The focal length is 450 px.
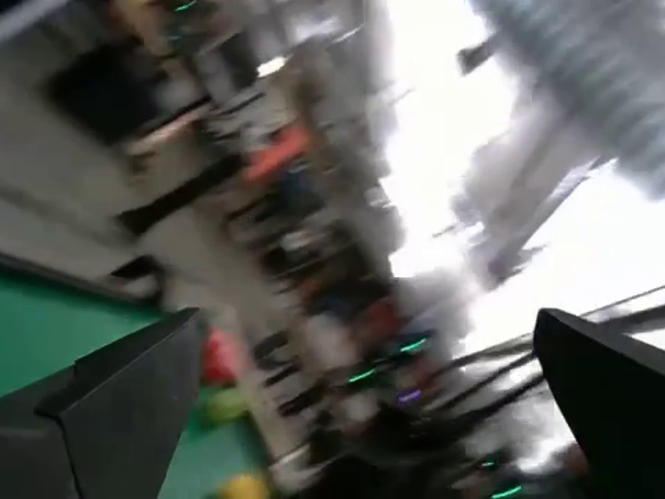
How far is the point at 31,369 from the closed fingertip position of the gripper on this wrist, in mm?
414

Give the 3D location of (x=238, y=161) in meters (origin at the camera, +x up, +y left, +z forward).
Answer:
(0.641, 0.682, 3.287)

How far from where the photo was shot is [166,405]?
3.40 inches

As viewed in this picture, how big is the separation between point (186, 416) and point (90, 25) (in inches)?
168.28

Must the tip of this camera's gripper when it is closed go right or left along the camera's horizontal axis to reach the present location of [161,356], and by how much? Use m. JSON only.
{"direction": "left", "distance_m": 0.043}

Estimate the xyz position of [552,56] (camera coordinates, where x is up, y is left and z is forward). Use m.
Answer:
(1.312, -1.492, 3.026)

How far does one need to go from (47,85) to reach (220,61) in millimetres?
1447

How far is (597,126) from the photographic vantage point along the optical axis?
116.93 inches

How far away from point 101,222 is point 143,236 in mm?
495

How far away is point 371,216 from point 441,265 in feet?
2.741

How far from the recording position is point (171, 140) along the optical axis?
4.321 m

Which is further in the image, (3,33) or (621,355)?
(3,33)

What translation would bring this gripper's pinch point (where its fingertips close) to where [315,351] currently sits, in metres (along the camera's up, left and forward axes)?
(-0.414, 0.084, 1.801)

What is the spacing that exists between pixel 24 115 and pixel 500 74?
10.719 feet

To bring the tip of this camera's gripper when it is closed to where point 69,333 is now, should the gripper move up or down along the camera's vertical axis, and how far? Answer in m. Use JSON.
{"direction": "down", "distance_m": 0.070}

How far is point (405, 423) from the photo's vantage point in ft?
2.020

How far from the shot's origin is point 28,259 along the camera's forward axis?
18.28 inches

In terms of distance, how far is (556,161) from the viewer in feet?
10.859

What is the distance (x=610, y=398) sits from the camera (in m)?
0.081

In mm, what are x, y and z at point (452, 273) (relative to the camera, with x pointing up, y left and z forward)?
(-222, -1093, 4085)

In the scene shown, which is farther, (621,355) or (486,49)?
(486,49)

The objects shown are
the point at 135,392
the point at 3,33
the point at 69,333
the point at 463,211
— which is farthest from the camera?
the point at 463,211

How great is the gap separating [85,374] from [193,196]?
11.141ft

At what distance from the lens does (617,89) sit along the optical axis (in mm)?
2848

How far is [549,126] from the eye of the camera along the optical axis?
327.8 centimetres

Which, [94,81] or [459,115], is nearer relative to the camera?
[94,81]

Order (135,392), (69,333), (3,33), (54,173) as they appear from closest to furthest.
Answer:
1. (135,392)
2. (69,333)
3. (3,33)
4. (54,173)
